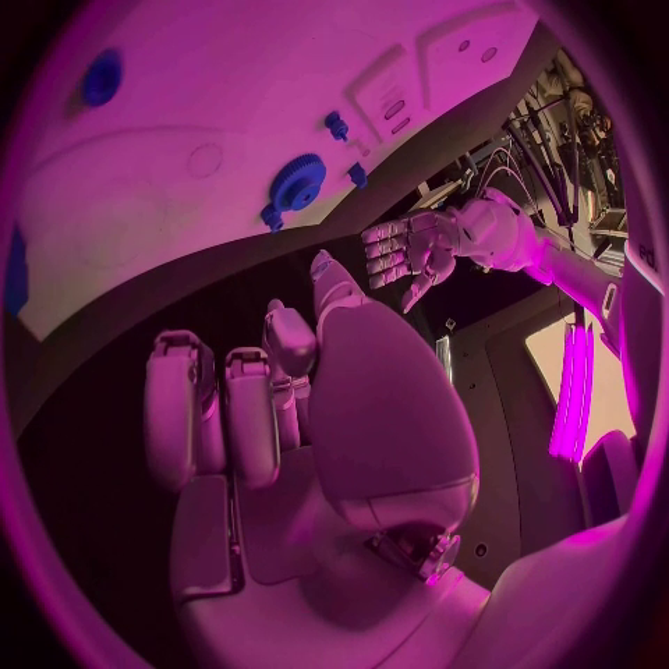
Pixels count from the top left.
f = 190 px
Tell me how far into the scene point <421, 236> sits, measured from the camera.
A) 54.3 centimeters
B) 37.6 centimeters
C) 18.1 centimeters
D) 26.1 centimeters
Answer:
D
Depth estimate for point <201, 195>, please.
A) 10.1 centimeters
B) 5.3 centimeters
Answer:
A
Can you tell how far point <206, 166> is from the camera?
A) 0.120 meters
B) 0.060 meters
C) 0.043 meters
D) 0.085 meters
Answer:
D
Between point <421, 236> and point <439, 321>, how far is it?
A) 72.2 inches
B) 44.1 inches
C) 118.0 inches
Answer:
C
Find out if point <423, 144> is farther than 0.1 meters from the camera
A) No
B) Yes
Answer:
B
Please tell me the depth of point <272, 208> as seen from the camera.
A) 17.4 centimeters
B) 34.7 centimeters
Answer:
A
